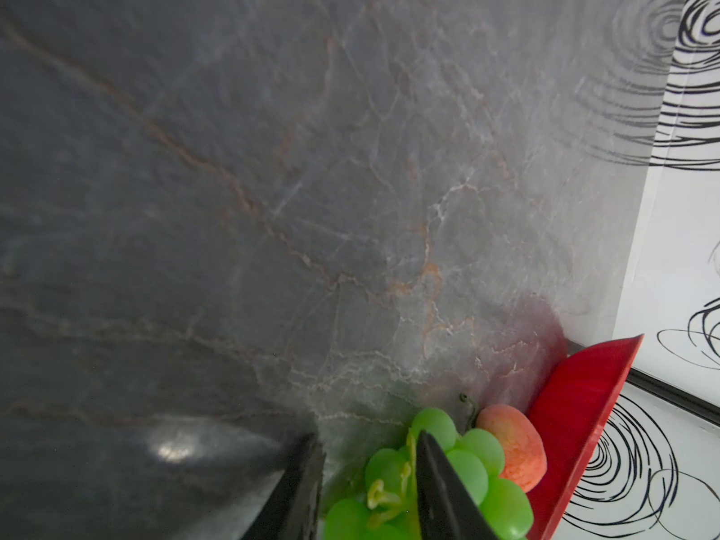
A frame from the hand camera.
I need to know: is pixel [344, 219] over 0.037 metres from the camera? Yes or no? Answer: Yes.
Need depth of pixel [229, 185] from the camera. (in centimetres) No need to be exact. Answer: 6 centimetres.
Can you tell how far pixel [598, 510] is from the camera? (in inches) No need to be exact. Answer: 26 inches.
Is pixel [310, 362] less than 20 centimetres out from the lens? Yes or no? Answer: Yes.
